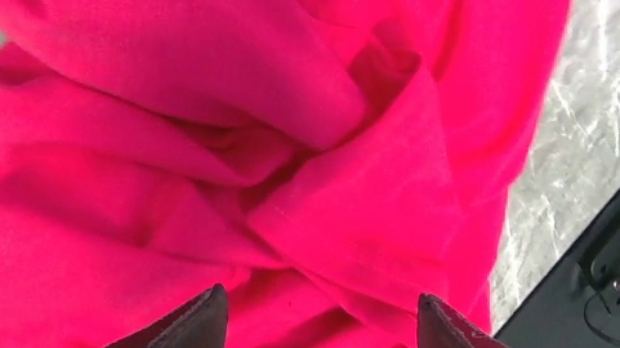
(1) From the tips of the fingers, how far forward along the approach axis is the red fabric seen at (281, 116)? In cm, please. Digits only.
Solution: 6.4
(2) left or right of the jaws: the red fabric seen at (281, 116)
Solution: left
